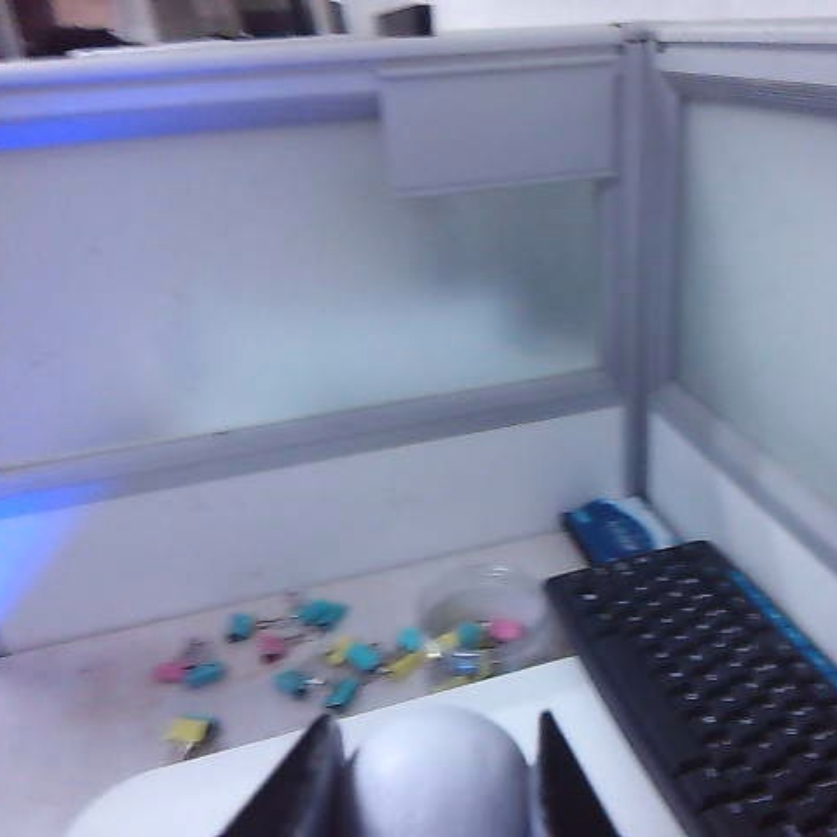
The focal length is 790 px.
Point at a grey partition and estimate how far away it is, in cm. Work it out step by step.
Location: (299, 297)
Endpoints: (277, 43), (297, 585)
Span in the image = √((297 - 277)² + (585 - 43)²) = 542 px
True span ≈ 43.8 cm
Depth = focal length · true span / span in the image = 790 · 43.8 / 542 = 63.8 cm
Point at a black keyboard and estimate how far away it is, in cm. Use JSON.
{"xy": [734, 680], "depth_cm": 49.2}
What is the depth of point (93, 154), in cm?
54.1
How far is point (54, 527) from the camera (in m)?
0.625
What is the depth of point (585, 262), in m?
0.693
